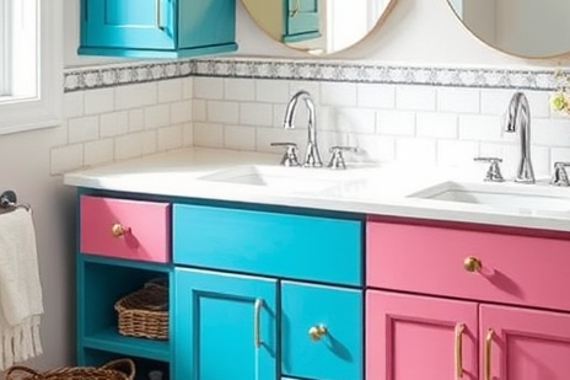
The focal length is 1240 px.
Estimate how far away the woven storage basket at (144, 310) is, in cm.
367.2
